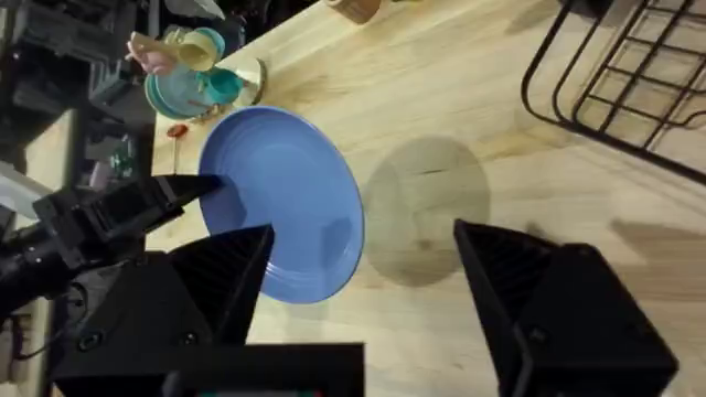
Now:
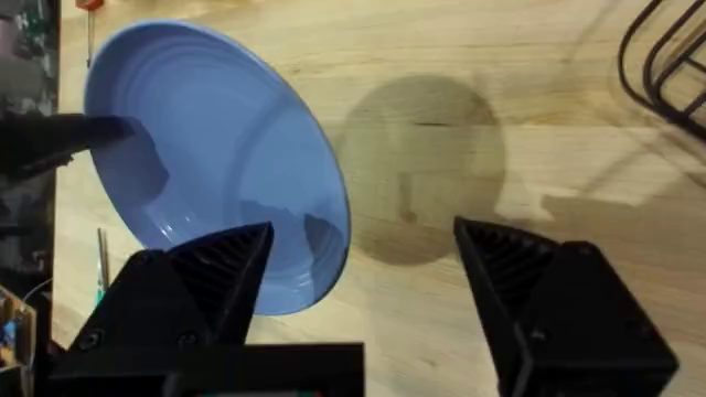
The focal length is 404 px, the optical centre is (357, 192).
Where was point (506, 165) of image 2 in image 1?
[489, 192]
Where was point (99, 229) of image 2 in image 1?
hidden
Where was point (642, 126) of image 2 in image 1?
[575, 145]
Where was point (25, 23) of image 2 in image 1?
[117, 162]
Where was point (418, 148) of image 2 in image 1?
[424, 190]
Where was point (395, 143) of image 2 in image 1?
[407, 191]
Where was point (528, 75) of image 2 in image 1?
[493, 125]
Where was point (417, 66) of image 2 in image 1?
[416, 133]
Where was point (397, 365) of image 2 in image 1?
[430, 374]
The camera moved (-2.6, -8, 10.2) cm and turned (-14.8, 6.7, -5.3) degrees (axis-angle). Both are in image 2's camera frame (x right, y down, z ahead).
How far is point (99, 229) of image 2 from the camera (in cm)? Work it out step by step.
Match in image 1: hidden, so can't triangulate
Depth ≈ 69.6 cm
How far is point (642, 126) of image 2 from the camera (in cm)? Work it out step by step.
Match in image 1: (575, 145)
Lens distortion: small
With the camera's turn undone = (575, 145) rotated by (14.8, -6.7, 5.3) degrees = (536, 58)
Disparity in x = 536 − 642 = -106 px
Pixels from centre = 536 − 357 = 179 px
Depth = (focal length × move right − pixels from centre × move ahead) ÷ disparity = (404 × (-2.6) − 179 × 10.2) ÷ (-106) = (-1050.4 − 1825.8) ÷ (-106) = -2876.2 ÷ (-106) = 27.1 cm
